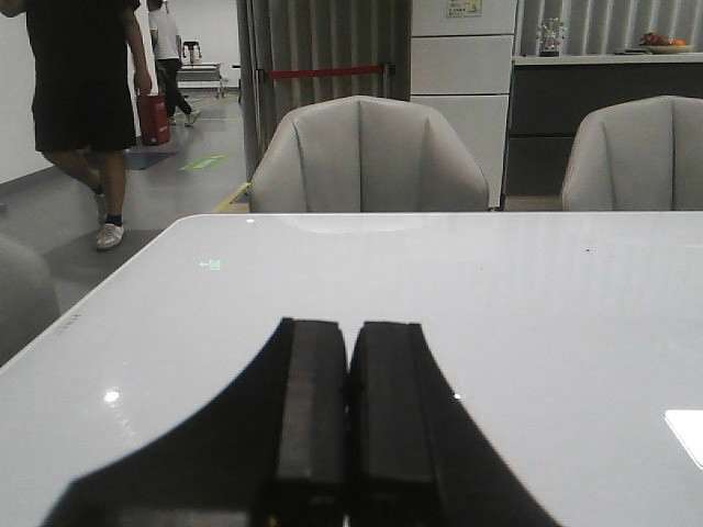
farther object (the point at (361, 373) | the point at (598, 457)) ... The point at (598, 457).
direct distance the point at (153, 248)–the point at (190, 344) ... 31 cm.
straight-line distance the point at (140, 328) to the point at (110, 360) ... 6 cm.
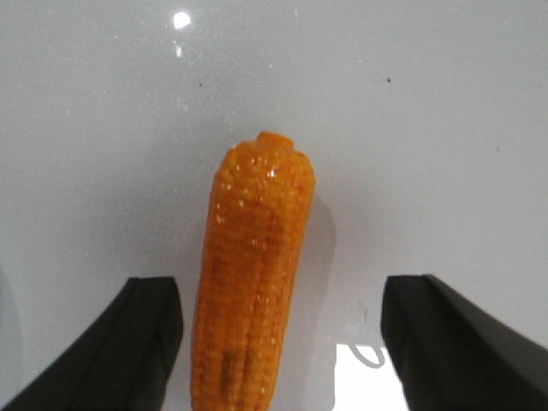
farther object (the point at (298, 167) | the point at (41, 308)) ... The point at (41, 308).
direct distance the point at (298, 157)–the point at (163, 137) ... 8 cm.
straight-line distance the point at (41, 308) to the point at (453, 349) ... 21 cm.
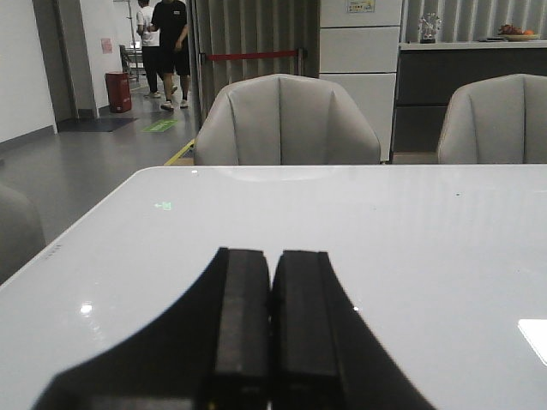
farther object (the point at (290, 280) | the point at (378, 394)) ... The point at (290, 280).
direct distance the point at (423, 343)–the point at (251, 112) ... 86 cm.
straight-line distance the point at (290, 280) to the point at (365, 327) ... 2 cm.
